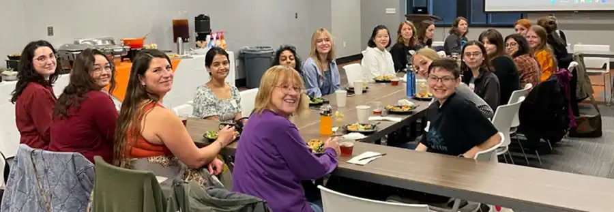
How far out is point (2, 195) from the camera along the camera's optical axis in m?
3.38

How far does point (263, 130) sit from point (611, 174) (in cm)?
349

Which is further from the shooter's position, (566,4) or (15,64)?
(566,4)

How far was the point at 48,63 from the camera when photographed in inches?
140

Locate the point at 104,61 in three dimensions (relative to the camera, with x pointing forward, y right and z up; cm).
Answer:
(311, -105, 23)

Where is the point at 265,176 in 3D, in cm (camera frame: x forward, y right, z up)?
(235, -16, -28)

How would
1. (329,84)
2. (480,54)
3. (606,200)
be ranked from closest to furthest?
(606,200) → (480,54) → (329,84)

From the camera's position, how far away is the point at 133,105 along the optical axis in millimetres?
2613

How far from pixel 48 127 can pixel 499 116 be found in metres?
2.71

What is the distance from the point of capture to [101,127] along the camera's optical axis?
2768 millimetres

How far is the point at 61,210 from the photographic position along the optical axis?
2.70m

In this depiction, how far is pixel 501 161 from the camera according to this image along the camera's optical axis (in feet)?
16.9

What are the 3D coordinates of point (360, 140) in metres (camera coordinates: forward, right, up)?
(3.13, 0.28, -0.18)

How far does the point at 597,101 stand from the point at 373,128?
5.59 metres

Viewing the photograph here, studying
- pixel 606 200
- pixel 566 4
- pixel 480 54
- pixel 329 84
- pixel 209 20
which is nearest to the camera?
pixel 606 200

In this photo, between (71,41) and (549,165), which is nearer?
(549,165)

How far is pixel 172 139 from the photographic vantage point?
253 cm

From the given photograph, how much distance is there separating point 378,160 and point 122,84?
429 cm

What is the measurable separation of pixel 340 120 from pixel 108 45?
393 centimetres

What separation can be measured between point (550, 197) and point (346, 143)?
900 mm

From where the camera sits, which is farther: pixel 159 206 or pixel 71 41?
pixel 71 41

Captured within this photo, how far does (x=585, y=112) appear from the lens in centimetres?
636

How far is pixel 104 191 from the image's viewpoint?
7.76ft
